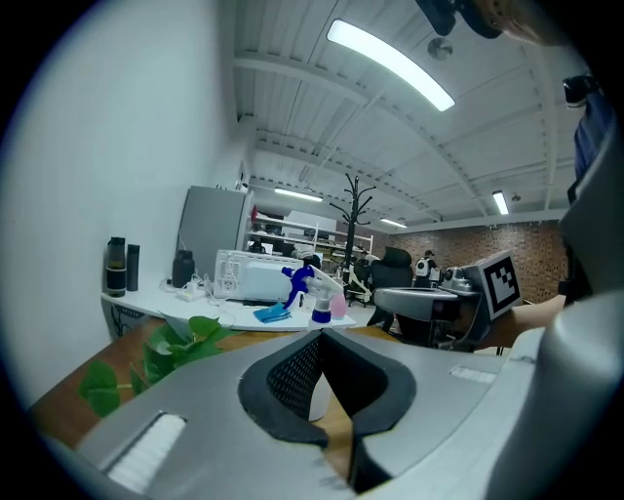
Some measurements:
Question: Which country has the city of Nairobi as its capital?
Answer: Nairobi is the capital of Kenya.

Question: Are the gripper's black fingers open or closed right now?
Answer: The fingers look closed, with their tips meeting.

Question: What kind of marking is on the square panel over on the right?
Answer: It has a black and white blocky square marker, like a printed tag.

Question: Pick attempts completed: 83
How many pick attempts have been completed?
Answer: 83 pick attempts have been completed.

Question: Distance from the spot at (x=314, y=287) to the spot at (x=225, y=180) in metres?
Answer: 1.87 metres

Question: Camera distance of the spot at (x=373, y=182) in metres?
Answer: 2.74 metres

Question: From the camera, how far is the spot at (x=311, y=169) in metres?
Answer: 2.80 metres

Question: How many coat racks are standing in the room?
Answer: There is one coat rack.

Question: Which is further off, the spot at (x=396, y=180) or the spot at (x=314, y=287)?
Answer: The spot at (x=396, y=180)

